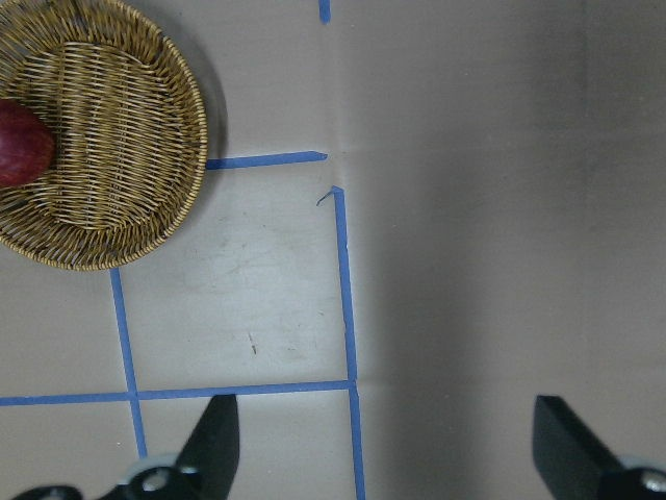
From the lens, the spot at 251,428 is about 52.0 cm away.
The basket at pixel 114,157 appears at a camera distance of 47.5 cm.
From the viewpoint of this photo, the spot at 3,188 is 46.8 cm away.
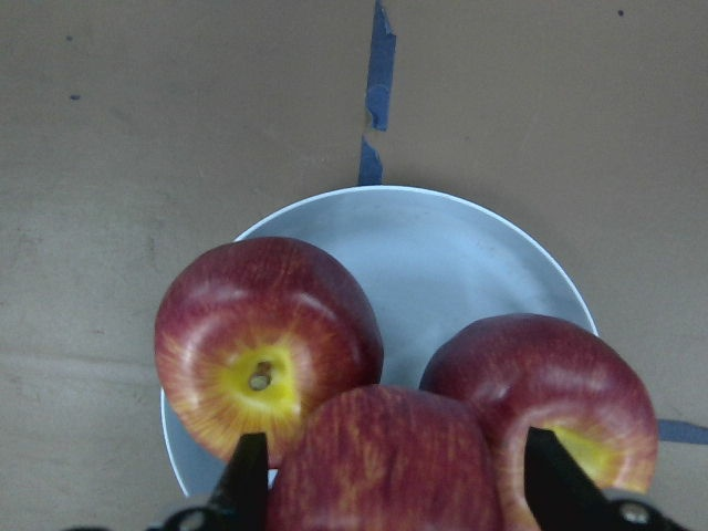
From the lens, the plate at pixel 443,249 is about 21.2 cm away.
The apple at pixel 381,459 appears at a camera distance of 11.7 cm.
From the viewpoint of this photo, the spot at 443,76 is 21.0 cm away.
